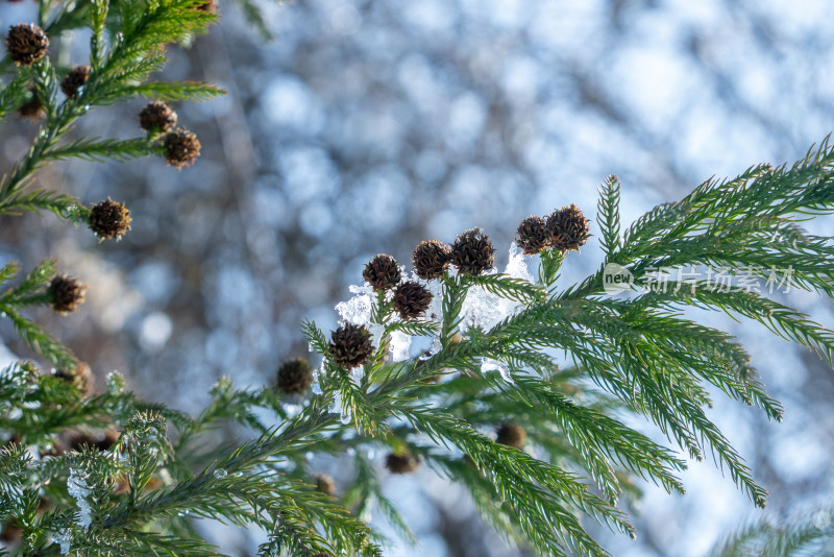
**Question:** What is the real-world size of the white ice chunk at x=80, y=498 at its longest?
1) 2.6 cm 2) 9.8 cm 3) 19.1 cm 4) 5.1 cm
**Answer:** 1)

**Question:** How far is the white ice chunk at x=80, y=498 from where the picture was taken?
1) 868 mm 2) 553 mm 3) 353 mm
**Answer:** 3)

